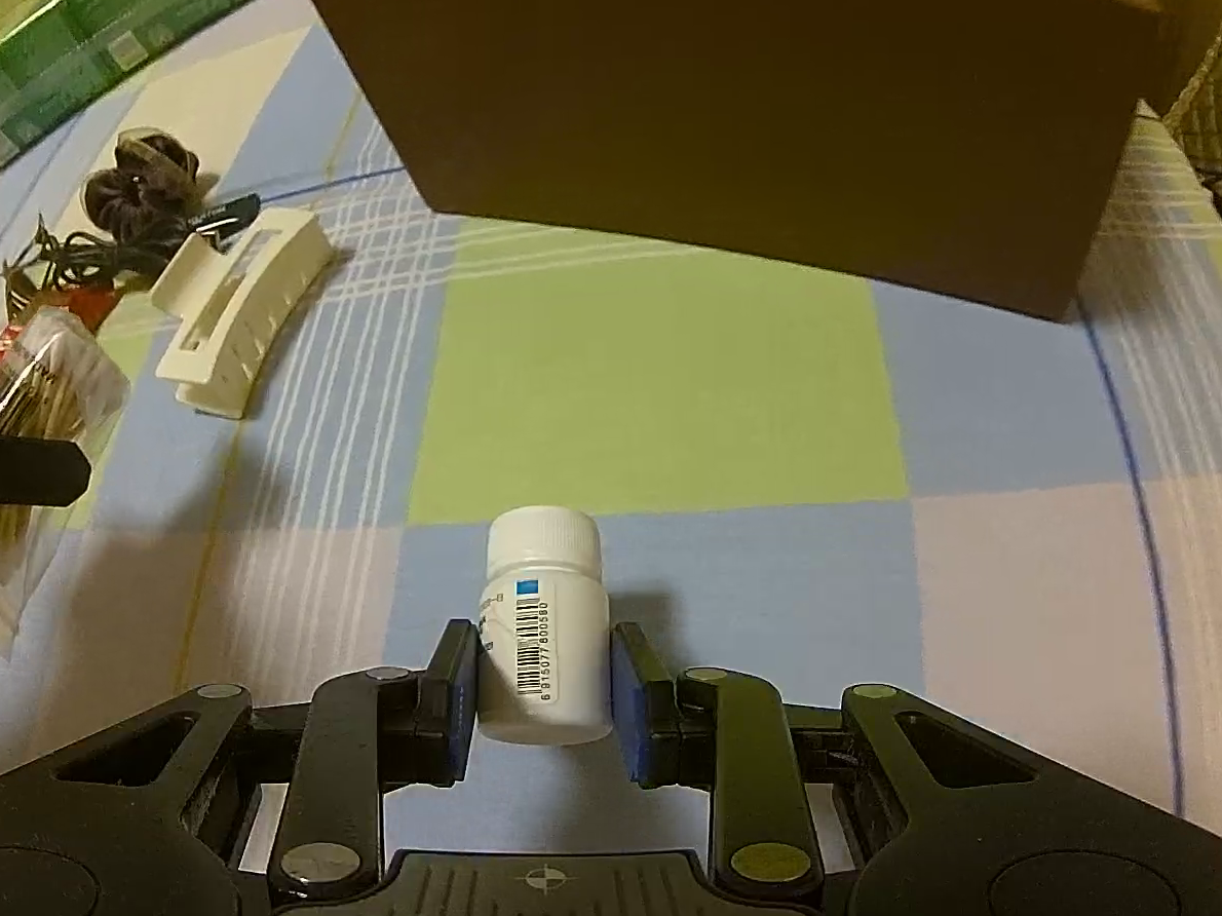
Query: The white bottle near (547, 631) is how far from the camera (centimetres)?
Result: Close to 13.2 cm.
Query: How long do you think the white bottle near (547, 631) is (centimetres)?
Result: It comes to about 4.4 cm.
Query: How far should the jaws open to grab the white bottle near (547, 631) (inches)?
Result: It's about 0.9 in across.
